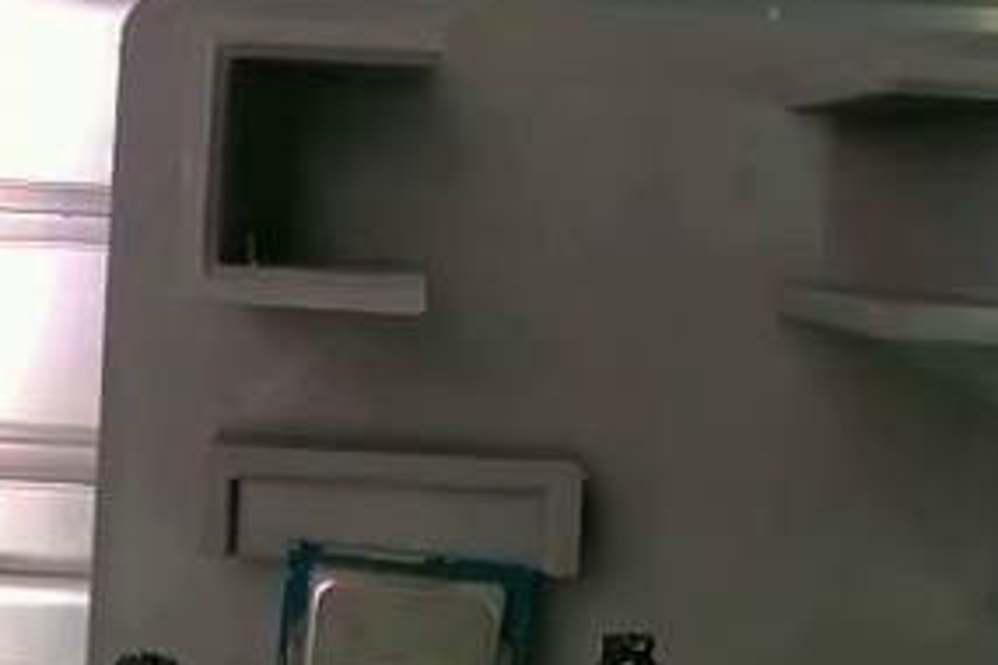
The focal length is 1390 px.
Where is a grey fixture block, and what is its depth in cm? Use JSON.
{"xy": [274, 495], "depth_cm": 21.3}
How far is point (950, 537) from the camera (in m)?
0.223
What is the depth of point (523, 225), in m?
0.224
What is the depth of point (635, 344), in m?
0.223
